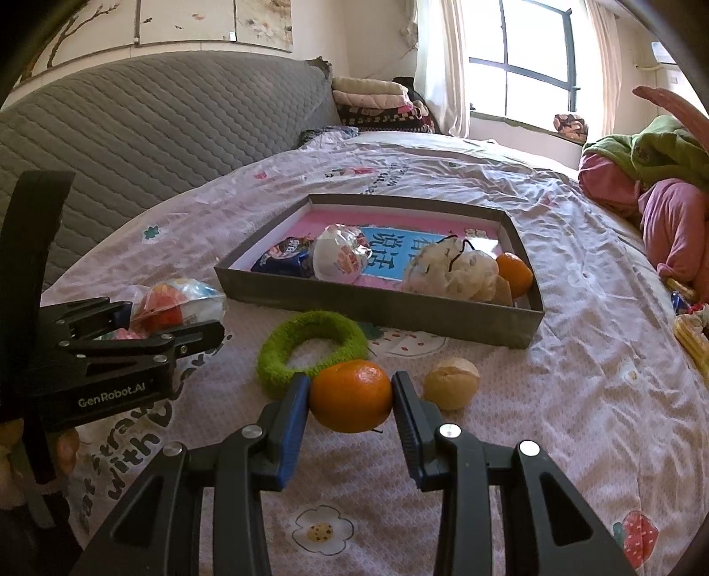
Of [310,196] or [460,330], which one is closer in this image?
[460,330]

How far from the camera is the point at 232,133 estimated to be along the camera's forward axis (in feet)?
2.611

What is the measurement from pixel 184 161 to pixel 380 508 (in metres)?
0.955

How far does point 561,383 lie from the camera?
0.152 metres

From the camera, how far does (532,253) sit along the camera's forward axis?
0.296m

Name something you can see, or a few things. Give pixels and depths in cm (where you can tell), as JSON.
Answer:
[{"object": "peeled mandarin", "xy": [452, 383], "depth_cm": 14.0}, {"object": "orange mandarin", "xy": [351, 395], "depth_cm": 10.4}, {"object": "green fuzzy ring", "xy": [310, 346]}]

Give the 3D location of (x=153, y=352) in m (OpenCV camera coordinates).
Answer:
(-0.099, 0.021, 0.108)

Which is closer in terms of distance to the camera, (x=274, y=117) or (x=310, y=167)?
(x=310, y=167)

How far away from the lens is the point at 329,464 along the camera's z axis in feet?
0.429

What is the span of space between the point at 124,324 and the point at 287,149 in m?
1.253

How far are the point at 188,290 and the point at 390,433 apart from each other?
0.152 m

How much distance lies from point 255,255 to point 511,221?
0.325m

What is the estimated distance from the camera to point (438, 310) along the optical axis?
193 millimetres

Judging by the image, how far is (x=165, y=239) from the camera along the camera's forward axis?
1.283 ft

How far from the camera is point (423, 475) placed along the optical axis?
0.210 ft

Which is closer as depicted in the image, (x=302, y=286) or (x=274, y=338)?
(x=274, y=338)

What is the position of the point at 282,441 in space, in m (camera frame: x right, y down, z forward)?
(-0.021, 0.039, 0.073)

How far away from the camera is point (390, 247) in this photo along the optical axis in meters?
0.307
